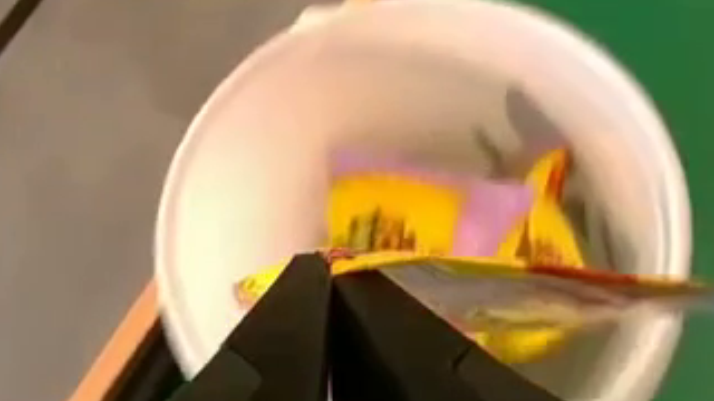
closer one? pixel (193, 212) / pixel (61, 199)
pixel (193, 212)
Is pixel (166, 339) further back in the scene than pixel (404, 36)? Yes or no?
yes
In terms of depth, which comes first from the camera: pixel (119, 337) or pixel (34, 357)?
pixel (119, 337)
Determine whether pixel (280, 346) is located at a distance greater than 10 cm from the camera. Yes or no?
no
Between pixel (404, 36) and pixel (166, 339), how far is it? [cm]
around 17.0 cm
